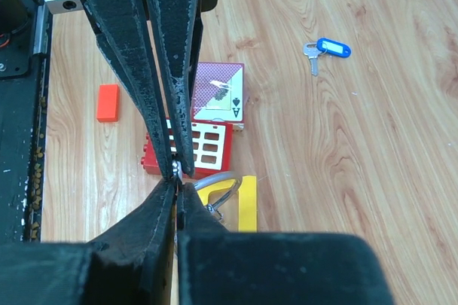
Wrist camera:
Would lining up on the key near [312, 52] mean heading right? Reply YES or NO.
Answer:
YES
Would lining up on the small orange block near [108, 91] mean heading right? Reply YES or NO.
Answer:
NO
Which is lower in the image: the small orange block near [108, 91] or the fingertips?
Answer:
The fingertips
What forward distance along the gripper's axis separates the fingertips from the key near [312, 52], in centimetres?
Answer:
About 31.0 cm
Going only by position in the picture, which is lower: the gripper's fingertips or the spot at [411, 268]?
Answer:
The spot at [411, 268]
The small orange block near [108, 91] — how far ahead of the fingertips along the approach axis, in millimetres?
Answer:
About 249 mm
